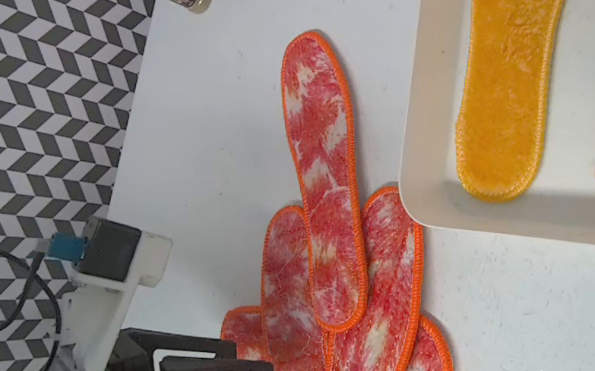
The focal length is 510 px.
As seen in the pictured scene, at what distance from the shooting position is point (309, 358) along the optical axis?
1.259 feet

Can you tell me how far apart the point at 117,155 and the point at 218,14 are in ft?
0.941

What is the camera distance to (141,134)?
2.091 feet

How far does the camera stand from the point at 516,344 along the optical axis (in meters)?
0.281

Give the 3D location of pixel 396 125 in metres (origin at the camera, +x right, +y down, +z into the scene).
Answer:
(0.075, -0.040, 0.360)

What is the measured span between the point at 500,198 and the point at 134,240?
222 millimetres

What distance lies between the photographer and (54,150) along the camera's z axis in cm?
69.7

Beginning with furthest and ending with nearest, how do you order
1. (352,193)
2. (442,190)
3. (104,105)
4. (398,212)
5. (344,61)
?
(104,105) → (344,61) → (352,193) → (398,212) → (442,190)

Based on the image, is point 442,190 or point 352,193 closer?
point 442,190

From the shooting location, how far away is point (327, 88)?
1.315 ft

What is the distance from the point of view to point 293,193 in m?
0.432

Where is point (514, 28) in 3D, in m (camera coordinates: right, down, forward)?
(0.133, -0.088, 0.288)

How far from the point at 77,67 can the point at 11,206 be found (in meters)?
0.179

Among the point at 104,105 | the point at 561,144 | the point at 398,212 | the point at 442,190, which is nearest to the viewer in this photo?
the point at 561,144

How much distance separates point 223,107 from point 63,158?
293 mm

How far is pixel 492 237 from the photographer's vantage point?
0.975 ft

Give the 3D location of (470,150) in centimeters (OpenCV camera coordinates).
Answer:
(11.0, -2.0, 30.3)

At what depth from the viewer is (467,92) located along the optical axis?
0.307 metres

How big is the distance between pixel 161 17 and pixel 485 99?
0.458 m

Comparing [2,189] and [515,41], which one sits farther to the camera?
[2,189]

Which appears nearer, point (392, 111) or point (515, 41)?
point (515, 41)

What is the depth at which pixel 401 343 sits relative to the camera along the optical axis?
32.4 centimetres

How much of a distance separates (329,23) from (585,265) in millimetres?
268
